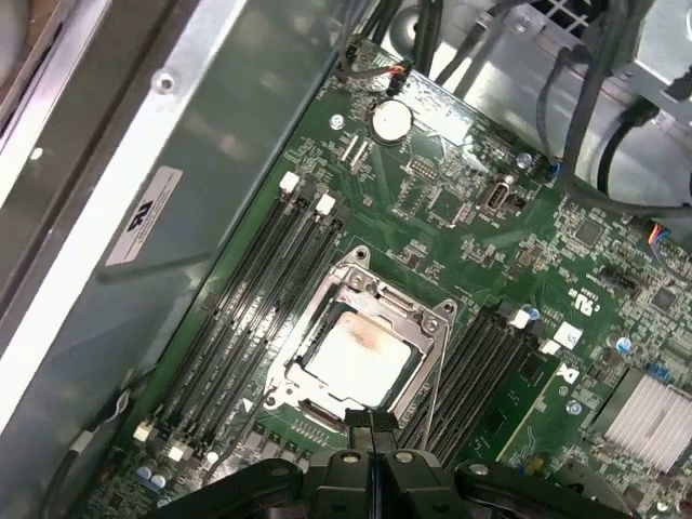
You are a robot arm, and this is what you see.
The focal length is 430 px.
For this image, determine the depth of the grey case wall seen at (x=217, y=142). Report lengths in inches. 5.4 in
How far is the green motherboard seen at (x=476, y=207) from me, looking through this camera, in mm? 231 mm
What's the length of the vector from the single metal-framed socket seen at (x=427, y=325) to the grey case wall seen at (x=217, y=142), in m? 0.145 m
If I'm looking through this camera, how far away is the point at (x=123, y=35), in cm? 7.4 cm
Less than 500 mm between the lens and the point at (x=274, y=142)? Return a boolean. true
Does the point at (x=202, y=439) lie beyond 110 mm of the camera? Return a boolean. true
